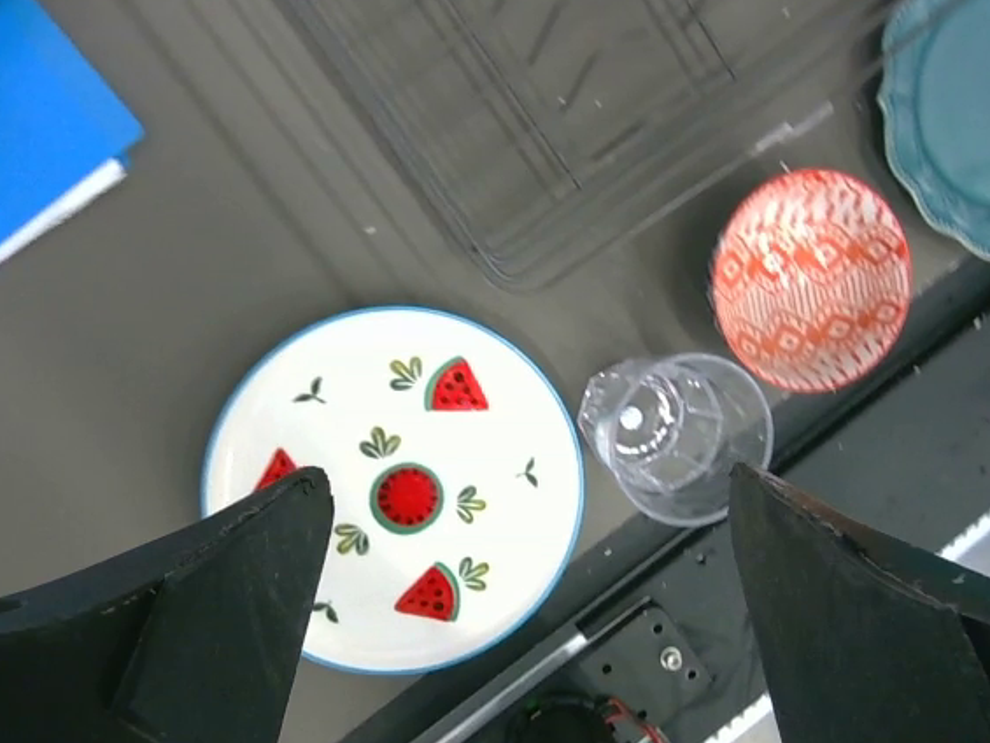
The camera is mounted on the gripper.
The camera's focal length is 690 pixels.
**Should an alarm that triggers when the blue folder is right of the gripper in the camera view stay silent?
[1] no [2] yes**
2

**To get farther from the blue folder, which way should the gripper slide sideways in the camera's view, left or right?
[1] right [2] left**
1

